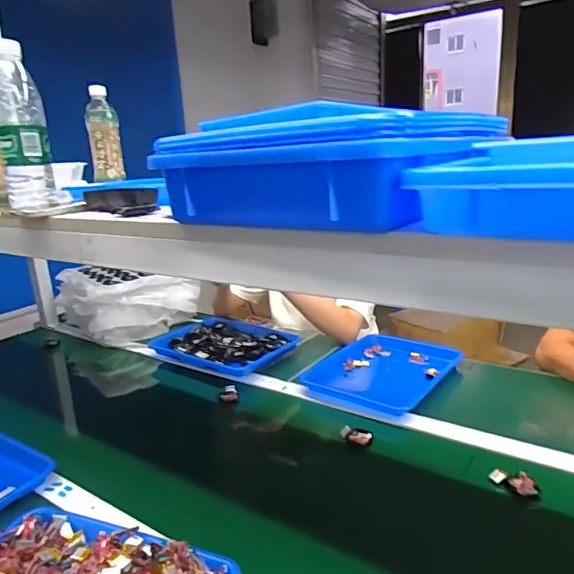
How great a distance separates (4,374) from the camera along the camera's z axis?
1.338 meters

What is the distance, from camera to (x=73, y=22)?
1493 millimetres

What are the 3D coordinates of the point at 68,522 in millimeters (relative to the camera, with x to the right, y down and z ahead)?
(-284, 306, 608)

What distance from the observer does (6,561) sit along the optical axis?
53.9 cm

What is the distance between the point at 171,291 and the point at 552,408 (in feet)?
3.179

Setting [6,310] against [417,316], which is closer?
[6,310]

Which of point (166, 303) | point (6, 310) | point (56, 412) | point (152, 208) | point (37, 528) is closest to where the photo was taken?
point (152, 208)

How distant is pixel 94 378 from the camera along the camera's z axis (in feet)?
4.387

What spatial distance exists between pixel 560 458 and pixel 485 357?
1.705 m

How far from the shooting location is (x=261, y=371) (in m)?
1.021

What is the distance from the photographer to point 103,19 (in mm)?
1659

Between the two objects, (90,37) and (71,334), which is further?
(90,37)

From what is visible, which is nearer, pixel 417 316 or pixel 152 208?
pixel 152 208

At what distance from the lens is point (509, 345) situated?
2.331 m

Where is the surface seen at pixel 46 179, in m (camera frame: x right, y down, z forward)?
(-0.327, -0.147, 0.637)

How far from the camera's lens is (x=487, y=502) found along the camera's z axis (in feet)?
2.149

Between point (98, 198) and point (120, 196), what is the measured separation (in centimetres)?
4.9

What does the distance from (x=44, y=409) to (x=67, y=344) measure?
0.262 m

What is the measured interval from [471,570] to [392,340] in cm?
56.6

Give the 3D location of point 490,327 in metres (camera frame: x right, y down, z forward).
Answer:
(1.026, 0.202, 2.357)

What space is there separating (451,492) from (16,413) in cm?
129.2

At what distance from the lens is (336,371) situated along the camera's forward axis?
3.309 feet

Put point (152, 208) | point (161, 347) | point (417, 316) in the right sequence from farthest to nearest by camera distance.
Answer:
point (417, 316)
point (161, 347)
point (152, 208)
